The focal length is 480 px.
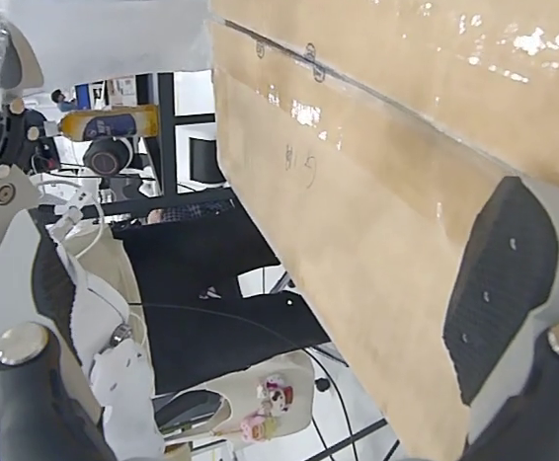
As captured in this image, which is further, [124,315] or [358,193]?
[124,315]

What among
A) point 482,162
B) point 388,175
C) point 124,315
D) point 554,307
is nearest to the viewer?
point 554,307

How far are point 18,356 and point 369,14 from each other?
135mm

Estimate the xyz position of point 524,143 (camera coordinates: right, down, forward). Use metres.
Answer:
(0.056, -0.019, 0.105)

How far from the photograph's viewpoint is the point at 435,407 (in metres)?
0.165

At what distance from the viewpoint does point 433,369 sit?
0.162 meters

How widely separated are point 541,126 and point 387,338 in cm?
10.7

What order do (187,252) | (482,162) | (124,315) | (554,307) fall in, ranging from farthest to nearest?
(187,252)
(124,315)
(482,162)
(554,307)

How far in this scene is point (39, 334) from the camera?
0.083 m

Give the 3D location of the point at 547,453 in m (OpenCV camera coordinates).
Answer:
(0.035, 0.030, 0.065)

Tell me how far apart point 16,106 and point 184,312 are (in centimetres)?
67.6

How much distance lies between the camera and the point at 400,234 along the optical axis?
0.540 ft

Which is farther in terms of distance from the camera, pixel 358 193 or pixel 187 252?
pixel 187 252

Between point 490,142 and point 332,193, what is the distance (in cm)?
9.6

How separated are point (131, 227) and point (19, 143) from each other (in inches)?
26.98

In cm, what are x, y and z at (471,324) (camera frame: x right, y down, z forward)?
(3.5, 1.8, 9.1)

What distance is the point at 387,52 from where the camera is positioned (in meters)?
0.146

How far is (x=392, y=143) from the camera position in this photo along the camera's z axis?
0.157 metres

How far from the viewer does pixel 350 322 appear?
213 mm

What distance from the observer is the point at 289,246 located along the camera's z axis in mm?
259

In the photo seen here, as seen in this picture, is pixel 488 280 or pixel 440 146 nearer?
pixel 488 280

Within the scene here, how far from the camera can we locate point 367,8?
0.494ft

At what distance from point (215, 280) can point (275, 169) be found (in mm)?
705
